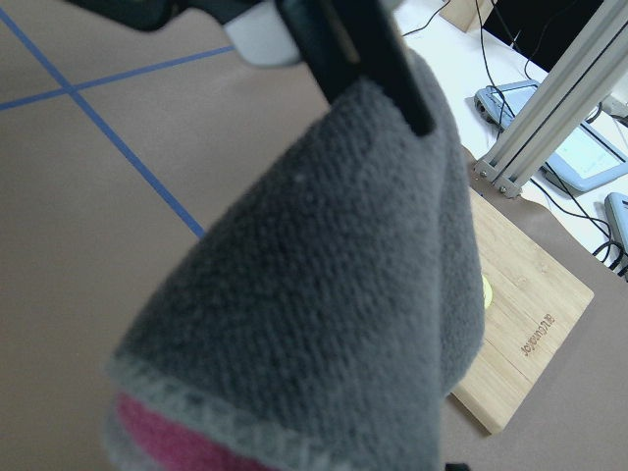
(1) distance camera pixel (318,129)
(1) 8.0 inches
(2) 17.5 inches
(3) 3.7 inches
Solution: (3) 3.7 inches
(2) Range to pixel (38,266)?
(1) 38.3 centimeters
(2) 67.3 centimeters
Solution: (1) 38.3 centimeters
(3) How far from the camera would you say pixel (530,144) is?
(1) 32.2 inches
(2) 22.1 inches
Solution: (2) 22.1 inches
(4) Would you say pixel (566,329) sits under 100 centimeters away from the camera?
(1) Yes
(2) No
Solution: (1) Yes
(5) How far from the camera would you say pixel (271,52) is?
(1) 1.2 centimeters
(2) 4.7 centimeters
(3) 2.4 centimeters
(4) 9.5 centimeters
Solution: (4) 9.5 centimeters
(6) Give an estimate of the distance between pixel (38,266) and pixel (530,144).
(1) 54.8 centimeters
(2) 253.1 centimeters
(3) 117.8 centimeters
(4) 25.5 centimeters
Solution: (1) 54.8 centimeters
